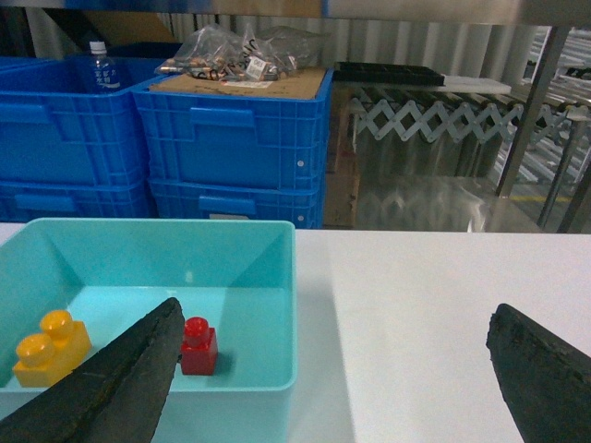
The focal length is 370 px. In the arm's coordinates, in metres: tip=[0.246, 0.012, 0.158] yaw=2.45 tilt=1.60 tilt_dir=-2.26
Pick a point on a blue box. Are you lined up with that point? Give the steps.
Blue box: pixel (294, 305)
Where the gripper would land if lowered straight down: below the picture
Error right in the picture ≈ -0.014 m
Error up in the picture ≈ 0.166 m
Picture right, in the arm's axes = (cos(yaw), sin(yaw)) = (cos(2.45), sin(2.45)) = (-0.770, 0.638)
Picture up, in the arm's axes = (-sin(yaw), cos(yaw)) = (-0.638, -0.770)
Move = error right × picture right + error up × picture up = -0.014 × (-0.770, 0.638) + 0.166 × (-0.638, -0.770) = (-0.095, -0.137) m
New position = tip + move = (0.246, 0.012) + (-0.095, -0.137) = (0.151, -0.125) m
Distance to move = √((-0.095)² + (-0.137)²) = 0.167 m
Lined up (within 0.02 m)? 0.167 ≥ 0.02, so no
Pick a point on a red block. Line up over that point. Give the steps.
Red block: pixel (199, 346)
Where the gripper would land if lowered straight down: below the picture
Error right in the picture ≈ -0.102 m
Error up in the picture ≈ 0.174 m
Picture right, in the arm's axes = (cos(yaw), sin(yaw)) = (cos(2.45), sin(2.45)) = (-0.770, 0.638)
Picture up, in the arm's axes = (-sin(yaw), cos(yaw)) = (-0.638, -0.770)
Move = error right × picture right + error up × picture up = -0.102 × (-0.770, 0.638) + 0.174 × (-0.638, -0.770) = (-0.032, -0.199) m
New position = tip + move = (0.246, 0.012) + (-0.032, -0.199) = (0.214, -0.187) m
Distance to move = √((-0.032)² + (-0.199)²) = 0.202 m
Lined up to begin with (within 0.02 m)? 0.202 ≥ 0.02, so no
